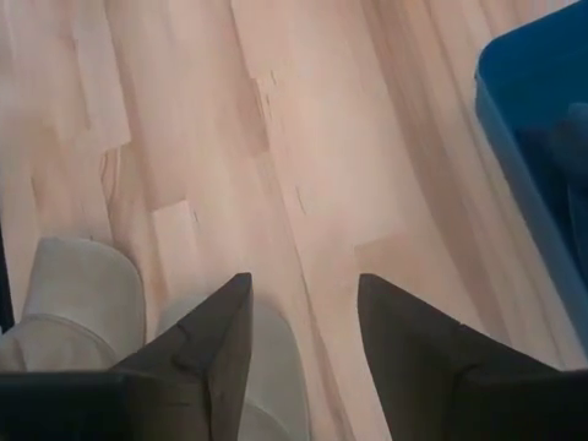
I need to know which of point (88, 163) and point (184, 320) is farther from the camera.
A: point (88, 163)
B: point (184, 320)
A
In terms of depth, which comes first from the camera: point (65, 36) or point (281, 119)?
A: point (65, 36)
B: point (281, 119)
B
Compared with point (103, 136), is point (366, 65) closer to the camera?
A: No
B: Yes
B
